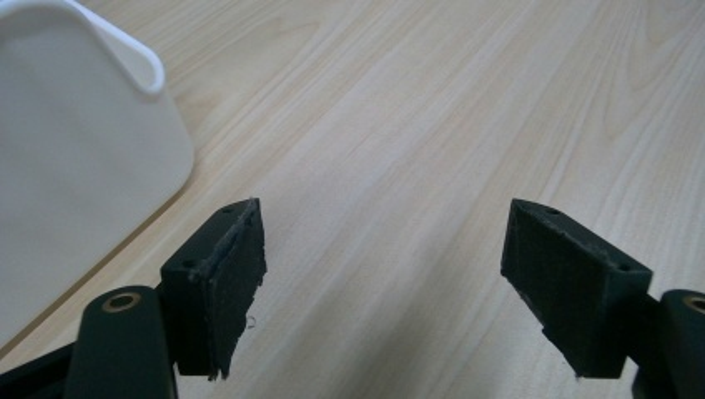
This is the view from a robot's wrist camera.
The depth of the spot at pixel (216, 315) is 67 mm.
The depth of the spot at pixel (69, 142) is 99 mm.
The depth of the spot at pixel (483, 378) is 125 mm.
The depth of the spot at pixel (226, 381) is 125 mm.
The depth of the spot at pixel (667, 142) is 172 mm.
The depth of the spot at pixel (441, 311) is 136 mm.
